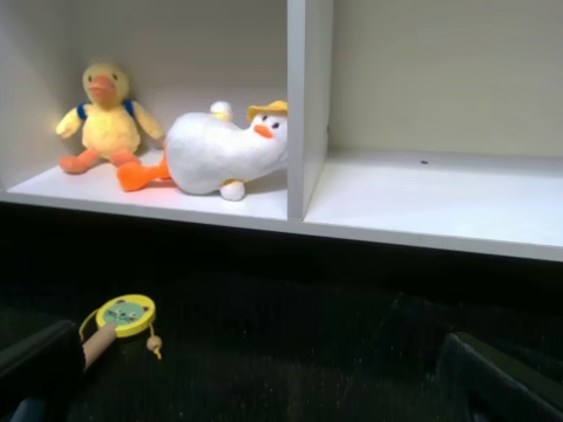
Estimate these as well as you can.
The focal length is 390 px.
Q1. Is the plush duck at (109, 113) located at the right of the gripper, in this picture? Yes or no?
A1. No

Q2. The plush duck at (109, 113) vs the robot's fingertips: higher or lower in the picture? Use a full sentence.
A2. The plush duck at (109, 113) is higher in the picture.

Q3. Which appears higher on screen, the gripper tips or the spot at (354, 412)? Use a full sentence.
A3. In the picture, the gripper tips appear higher than the spot at (354, 412).

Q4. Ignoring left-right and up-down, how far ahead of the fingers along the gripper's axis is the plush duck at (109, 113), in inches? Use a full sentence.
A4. The approach depth from the fingertips to the plush duck at (109, 113) is about 14.5 in.

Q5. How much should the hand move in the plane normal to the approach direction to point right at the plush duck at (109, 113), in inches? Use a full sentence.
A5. To line the gripper up with the plush duck at (109, 113) in its own frame, it should move 7.4 in to the left and 1.3 in down.

